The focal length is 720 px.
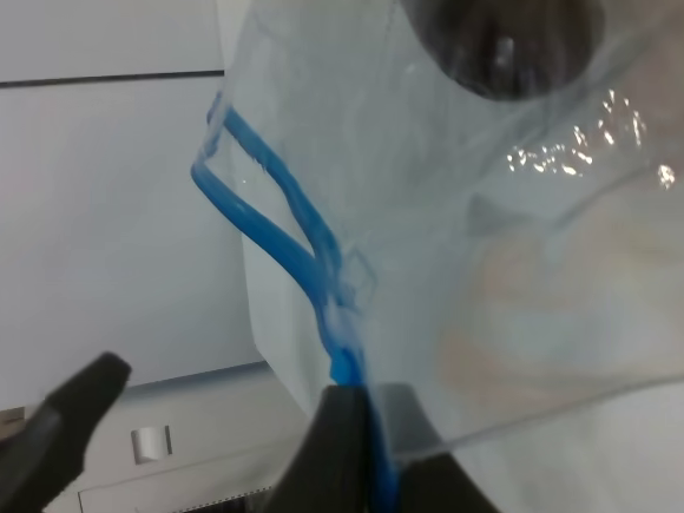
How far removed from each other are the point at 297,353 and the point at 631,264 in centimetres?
46.2

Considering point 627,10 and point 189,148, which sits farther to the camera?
point 189,148

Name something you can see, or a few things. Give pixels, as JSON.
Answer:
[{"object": "blue zip strip", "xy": [298, 206]}]

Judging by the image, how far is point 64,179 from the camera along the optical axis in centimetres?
77.2

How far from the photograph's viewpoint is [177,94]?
77.7 cm

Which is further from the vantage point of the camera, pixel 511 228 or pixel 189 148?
pixel 189 148

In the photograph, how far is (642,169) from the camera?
0.241m

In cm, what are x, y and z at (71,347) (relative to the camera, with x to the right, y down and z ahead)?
(-31.5, 10.6, 84.8)

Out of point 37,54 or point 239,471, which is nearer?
point 37,54

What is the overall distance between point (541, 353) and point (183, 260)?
0.614m

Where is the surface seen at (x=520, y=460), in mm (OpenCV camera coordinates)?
(83, 95, 337)

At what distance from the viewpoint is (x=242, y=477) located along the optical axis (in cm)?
148.4

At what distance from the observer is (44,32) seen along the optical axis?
707mm

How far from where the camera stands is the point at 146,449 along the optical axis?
4.534 feet

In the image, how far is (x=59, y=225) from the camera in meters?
0.788

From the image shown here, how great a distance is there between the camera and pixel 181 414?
1.371m

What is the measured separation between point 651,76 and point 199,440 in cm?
131.0

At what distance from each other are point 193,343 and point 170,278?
97 millimetres
